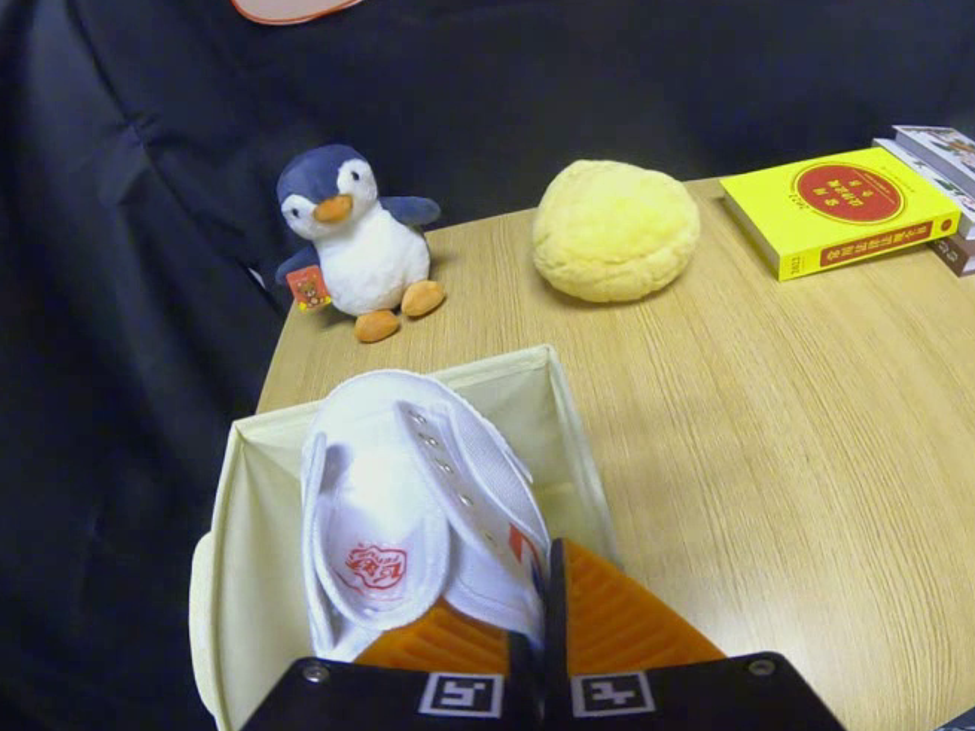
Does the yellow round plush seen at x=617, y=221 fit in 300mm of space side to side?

Yes.

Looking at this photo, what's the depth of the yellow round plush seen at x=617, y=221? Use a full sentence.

The camera's distance to the yellow round plush seen at x=617, y=221 comes out to 406mm.

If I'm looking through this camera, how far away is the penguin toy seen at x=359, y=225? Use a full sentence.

The picture puts the penguin toy seen at x=359, y=225 at a depth of 446mm.

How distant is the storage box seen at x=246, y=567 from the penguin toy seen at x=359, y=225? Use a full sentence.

A straight line from the penguin toy seen at x=359, y=225 to the storage box seen at x=246, y=567 would be 364mm long.

